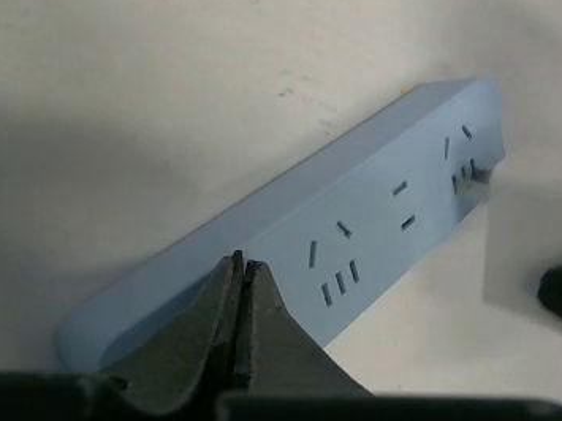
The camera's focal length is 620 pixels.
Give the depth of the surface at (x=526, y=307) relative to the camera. The camera sees the surface at (x=526, y=307) at a depth of 8.1 inches.
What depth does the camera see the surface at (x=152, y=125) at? The camera sees the surface at (x=152, y=125) at a depth of 6.5 inches.
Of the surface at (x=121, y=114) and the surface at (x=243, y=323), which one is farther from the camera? Ranking the surface at (x=243, y=323) and the surface at (x=121, y=114) by depth, the farther comes out as the surface at (x=121, y=114).
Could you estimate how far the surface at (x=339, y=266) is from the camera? The distance from the camera to the surface at (x=339, y=266) is 7.1 inches.
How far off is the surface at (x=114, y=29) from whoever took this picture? Looking through the camera, the surface at (x=114, y=29) is about 6.0 inches away.
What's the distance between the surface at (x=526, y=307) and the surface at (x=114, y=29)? Between the surface at (x=526, y=307) and the surface at (x=114, y=29), the distance is 6.1 inches.
